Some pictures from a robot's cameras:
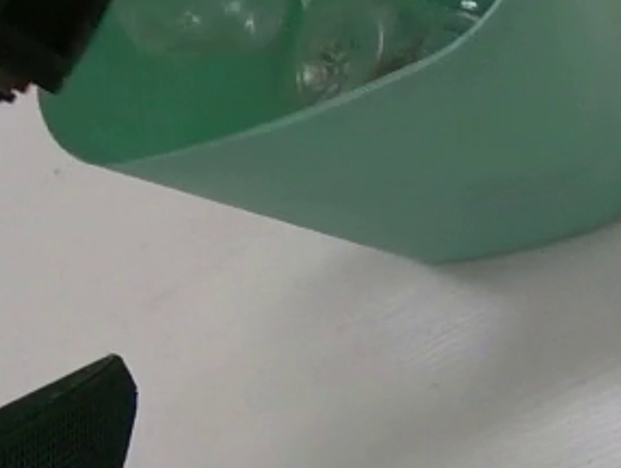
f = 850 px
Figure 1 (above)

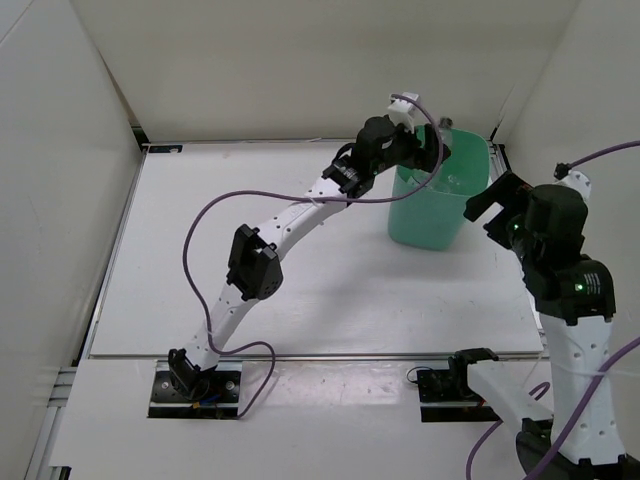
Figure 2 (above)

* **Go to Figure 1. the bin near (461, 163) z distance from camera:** 33 centimeters
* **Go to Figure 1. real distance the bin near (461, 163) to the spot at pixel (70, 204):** 45 centimeters
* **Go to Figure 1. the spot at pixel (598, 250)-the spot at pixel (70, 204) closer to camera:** the spot at pixel (598, 250)
